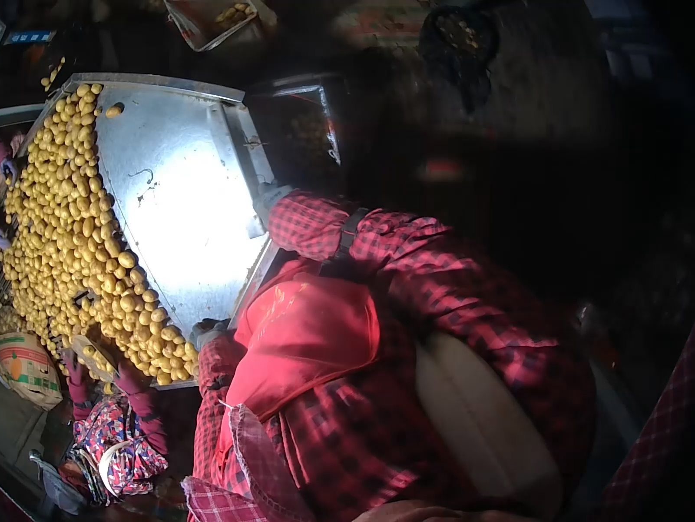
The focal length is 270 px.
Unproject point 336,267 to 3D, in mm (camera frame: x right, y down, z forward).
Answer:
(-16, 9, 397)

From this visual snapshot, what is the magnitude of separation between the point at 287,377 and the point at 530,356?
16.9 centimetres

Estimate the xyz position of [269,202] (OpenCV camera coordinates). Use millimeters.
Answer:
(-137, -104, 456)

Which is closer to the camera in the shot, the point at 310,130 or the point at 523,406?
the point at 523,406

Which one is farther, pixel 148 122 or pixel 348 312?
pixel 148 122

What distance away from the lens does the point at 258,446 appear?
0.126 metres

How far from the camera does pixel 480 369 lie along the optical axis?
148 mm

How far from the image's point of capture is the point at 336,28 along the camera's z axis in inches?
34.54

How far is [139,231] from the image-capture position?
52.2 centimetres

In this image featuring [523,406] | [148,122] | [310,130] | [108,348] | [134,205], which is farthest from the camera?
[310,130]

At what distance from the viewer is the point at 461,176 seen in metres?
1.214

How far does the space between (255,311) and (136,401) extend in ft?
2.135

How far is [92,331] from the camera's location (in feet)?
1.906

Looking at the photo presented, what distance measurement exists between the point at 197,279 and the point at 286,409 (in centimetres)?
55.3

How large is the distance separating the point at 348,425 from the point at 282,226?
344mm

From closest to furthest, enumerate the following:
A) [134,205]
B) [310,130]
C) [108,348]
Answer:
[134,205] → [108,348] → [310,130]

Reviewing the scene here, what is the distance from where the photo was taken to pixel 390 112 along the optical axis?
3.576 ft

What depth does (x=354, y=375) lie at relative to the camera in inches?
6.60

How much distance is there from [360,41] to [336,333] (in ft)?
4.130

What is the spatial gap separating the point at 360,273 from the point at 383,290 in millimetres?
62

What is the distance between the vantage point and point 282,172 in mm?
980

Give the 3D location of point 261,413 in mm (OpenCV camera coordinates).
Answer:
(-61, 113, 166)
